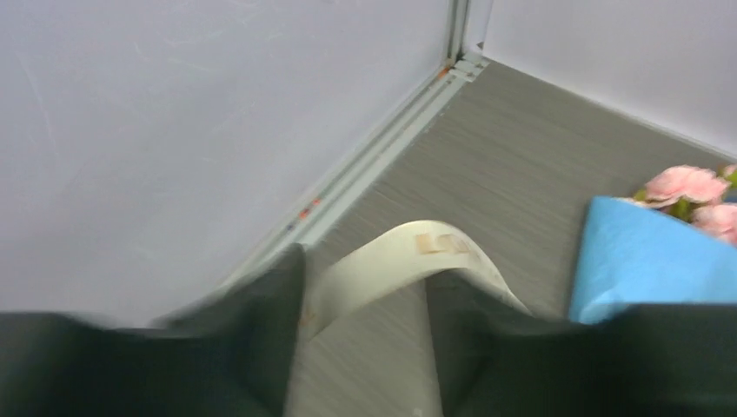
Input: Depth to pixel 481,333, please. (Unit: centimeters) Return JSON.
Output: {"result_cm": 6.6}
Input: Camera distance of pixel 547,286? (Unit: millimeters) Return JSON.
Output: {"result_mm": 445}
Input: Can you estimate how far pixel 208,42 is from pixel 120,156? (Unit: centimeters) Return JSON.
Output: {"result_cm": 12.6}
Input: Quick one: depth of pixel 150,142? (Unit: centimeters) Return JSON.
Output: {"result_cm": 33.7}
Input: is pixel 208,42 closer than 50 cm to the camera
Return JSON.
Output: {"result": true}
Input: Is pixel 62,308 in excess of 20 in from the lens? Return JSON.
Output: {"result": false}
